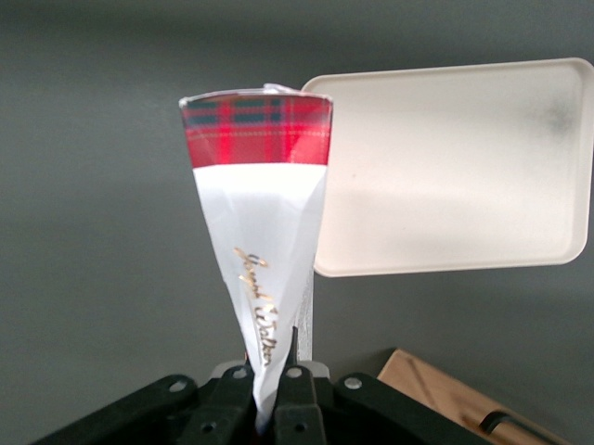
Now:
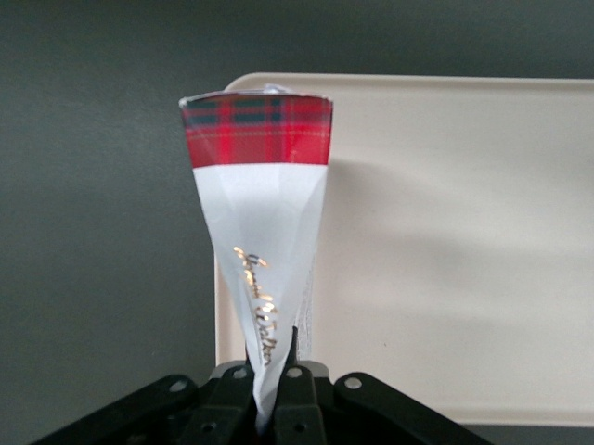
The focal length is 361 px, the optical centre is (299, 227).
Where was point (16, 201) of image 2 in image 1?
[182, 163]
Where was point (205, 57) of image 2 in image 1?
[288, 68]
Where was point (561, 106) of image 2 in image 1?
[498, 79]
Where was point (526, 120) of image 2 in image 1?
[478, 89]
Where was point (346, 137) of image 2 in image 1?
[373, 108]
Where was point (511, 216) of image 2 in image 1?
[474, 147]
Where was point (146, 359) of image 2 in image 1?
hidden
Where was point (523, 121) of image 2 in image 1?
[477, 90]
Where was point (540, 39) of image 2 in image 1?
[482, 41]
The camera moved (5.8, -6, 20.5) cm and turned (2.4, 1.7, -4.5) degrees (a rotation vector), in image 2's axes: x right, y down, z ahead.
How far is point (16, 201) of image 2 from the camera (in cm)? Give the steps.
Match in image 1: (182, 163)
Lens distortion: small
With the camera's turn undone = (182, 163) rotated by (-2.4, -1.7, 4.5) degrees = (176, 169)
Disparity in x = 176 - 16 = 160 px
Pixels from centre = 176 - 299 = -123 px
Depth = (focal length × move right - pixels from centre × move ahead) / disparity = (361 × 5.8 - (-123) × 20.5) / 160 = (2093.8 - (-2521.5)) / 160 = 4615.3 / 160 = 28.8 cm
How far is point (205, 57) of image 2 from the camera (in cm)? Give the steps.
Match in image 1: (288, 68)
Lens distortion: small
With the camera's turn undone = (288, 68) rotated by (-2.4, -1.7, 4.5) degrees = (289, 85)
Disparity in x = 289 - 205 = 84 px
Pixels from centre = 289 - 299 = -10 px
Depth = (focal length × move right - pixels from centre × move ahead) / disparity = (361 × 5.8 - (-10) × 20.5) / 84 = (2093.8 - (-205)) / 84 = 2298.8 / 84 = 27.4 cm
